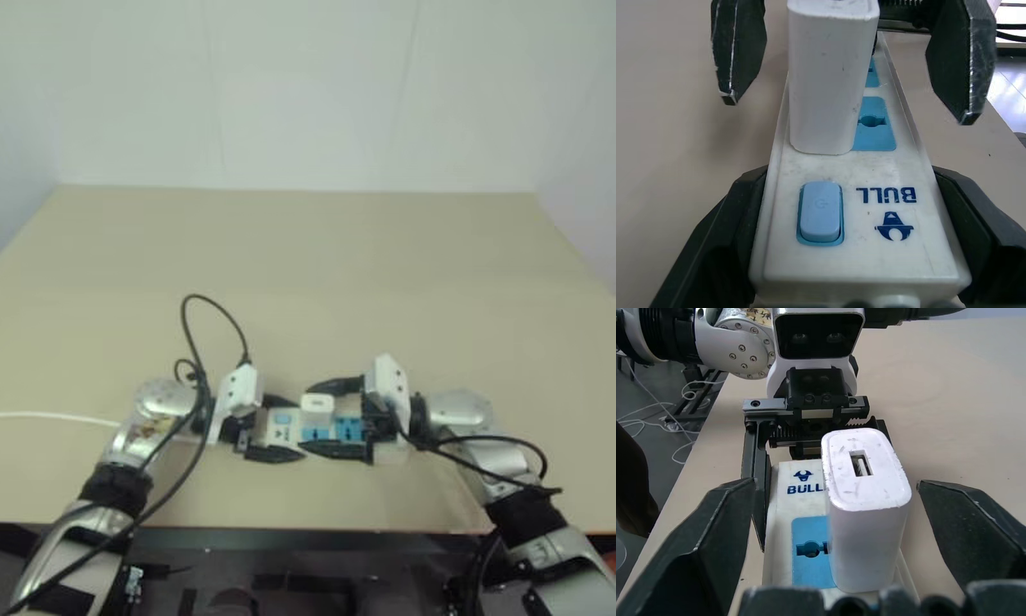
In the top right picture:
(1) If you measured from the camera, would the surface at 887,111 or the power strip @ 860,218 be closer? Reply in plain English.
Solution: Pretty sure it's the power strip @ 860,218.
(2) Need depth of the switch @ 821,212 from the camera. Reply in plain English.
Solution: The depth is 7.2 cm.
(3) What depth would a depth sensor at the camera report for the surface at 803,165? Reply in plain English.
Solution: Close to 8.9 cm.
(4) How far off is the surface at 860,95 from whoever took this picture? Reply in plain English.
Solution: It's roughly 7.7 cm from the lens.
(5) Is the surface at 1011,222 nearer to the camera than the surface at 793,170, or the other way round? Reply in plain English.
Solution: Looks like the surface at 1011,222.
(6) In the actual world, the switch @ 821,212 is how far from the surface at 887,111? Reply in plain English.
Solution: Around 5.9 cm, point to point.
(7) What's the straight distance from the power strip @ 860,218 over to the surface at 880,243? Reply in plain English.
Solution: About 0.9 cm.
